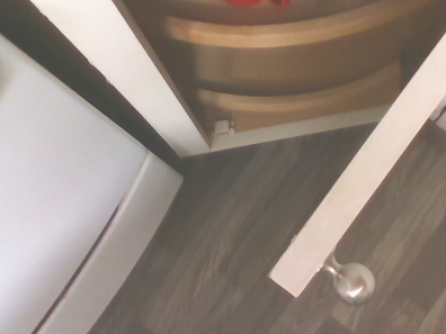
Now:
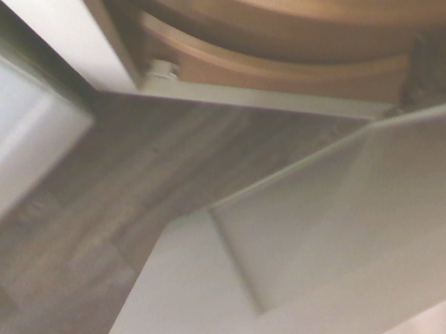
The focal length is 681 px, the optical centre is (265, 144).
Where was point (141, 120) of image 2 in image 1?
[218, 174]
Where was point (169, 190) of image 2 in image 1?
[253, 221]
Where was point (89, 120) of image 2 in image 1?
[180, 180]
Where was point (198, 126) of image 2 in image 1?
[262, 166]
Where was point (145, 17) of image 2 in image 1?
[201, 92]
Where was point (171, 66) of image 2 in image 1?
[228, 123]
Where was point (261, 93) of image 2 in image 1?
[300, 125]
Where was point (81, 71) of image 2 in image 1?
[166, 135]
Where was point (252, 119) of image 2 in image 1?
[301, 149]
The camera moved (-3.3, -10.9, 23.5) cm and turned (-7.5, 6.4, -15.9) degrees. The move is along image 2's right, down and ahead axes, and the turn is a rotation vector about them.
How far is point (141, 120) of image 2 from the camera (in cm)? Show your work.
In image 1: (218, 174)
Lens distortion: small
Corrected for the turn = (218, 174) rotated by (7.5, -6.4, 15.9) degrees = (147, 61)
Shift in y = 61 - 120 = -59 px
Pixels from centre = 61 - 144 = -83 px
Depth = (focal length * move down - pixels from centre * move ahead) / shift = (681 * (-10.9) - (-83) * 23.5) / (-59) = (-7422.9 - (-1950.5)) / (-59) = -5472.4 / (-59) = 92.8 cm
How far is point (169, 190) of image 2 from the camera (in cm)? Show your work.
In image 1: (253, 221)
Lens distortion: small
Corrected for the turn = (253, 221) rotated by (7.5, -6.4, 15.9) degrees = (169, 116)
Shift in y = 116 - 190 = -74 px
Pixels from centre = 116 - 144 = -28 px
Depth = (focal length * move down - pixels from centre * move ahead) / shift = (681 * (-10.9) - (-28) * 23.5) / (-74) = (-7422.9 - (-658)) / (-74) = -6764.9 / (-74) = 91.4 cm
